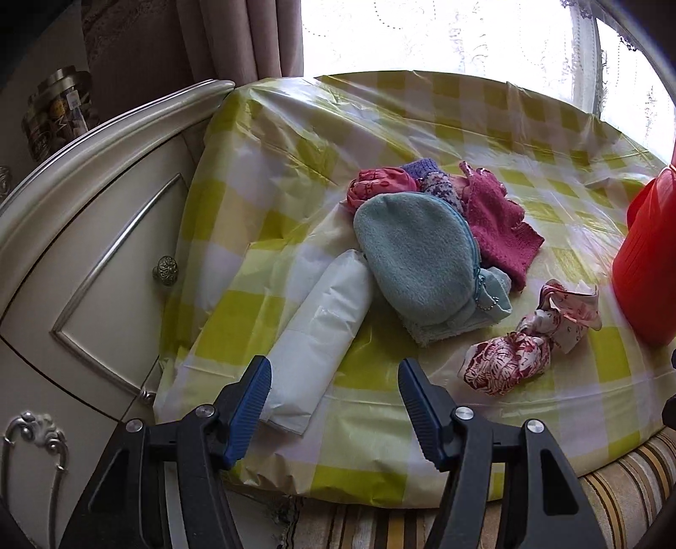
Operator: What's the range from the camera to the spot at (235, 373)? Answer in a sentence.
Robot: The spot at (235, 373) appears at a camera distance of 15.2 cm.
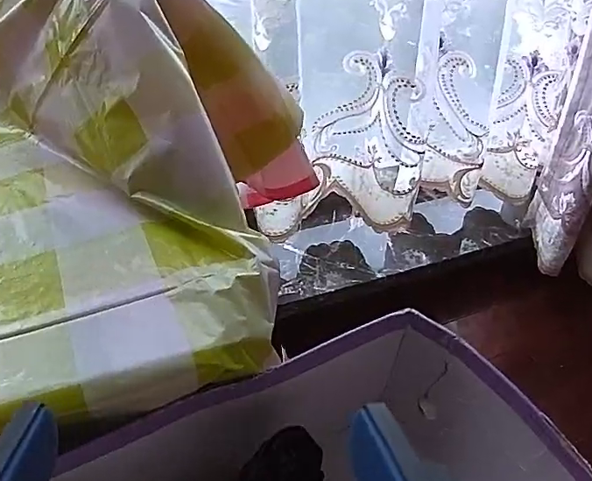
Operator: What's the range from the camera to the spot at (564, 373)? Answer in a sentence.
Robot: The spot at (564, 373) appears at a camera distance of 106.0 cm.
